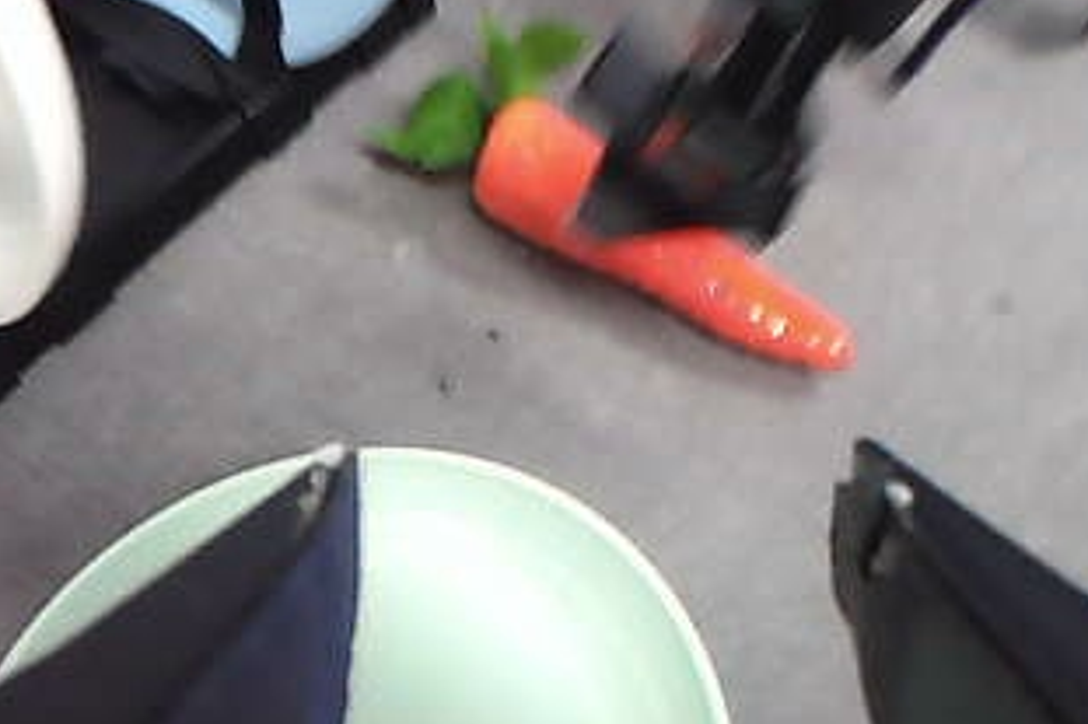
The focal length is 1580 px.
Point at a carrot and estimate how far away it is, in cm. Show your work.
Location: (544, 155)
Edges: (487, 139), (834, 369)
Span in the image = sqrt((834 - 487)**2 + (369 - 139)**2) = 416 px
Actual span ~ 13.6 cm
Depth = focal length * actual span / span in the image = 1580 * 13.6 / 416 = 51.7 cm
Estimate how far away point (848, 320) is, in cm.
52.2
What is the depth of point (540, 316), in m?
0.526
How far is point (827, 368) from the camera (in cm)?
51.0
